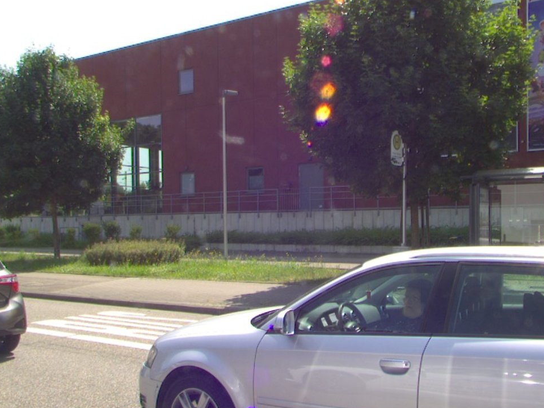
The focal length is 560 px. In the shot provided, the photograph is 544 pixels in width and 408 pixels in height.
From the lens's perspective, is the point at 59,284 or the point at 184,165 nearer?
the point at 59,284

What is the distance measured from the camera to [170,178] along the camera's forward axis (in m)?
33.9

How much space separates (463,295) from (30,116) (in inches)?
816

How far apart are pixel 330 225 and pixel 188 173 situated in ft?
36.1

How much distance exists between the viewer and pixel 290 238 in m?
26.0

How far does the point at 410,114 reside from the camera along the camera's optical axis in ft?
39.8

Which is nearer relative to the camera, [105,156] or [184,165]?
[105,156]

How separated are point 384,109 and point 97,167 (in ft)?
45.7

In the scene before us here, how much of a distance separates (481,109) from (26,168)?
16030mm

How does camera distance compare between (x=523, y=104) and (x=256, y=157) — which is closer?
(x=523, y=104)

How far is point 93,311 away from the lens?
1121 centimetres

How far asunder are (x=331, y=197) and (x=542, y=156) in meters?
9.77

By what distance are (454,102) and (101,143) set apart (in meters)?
14.4

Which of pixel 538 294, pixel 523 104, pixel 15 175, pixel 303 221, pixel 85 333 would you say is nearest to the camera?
pixel 538 294

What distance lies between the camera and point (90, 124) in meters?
22.3

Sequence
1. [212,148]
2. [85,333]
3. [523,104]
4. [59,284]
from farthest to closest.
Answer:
1. [212,148]
2. [59,284]
3. [523,104]
4. [85,333]

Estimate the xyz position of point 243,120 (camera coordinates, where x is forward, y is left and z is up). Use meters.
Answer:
(30.95, 1.56, 4.40)

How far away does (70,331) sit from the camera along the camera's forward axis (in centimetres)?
886

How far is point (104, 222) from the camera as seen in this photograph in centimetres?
3041

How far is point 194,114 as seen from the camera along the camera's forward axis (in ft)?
108

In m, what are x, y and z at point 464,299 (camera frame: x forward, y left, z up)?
(2.91, -1.02, -0.49)

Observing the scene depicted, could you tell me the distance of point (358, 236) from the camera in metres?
24.0

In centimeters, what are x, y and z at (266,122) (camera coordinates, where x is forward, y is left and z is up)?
(3011, 27, 421)
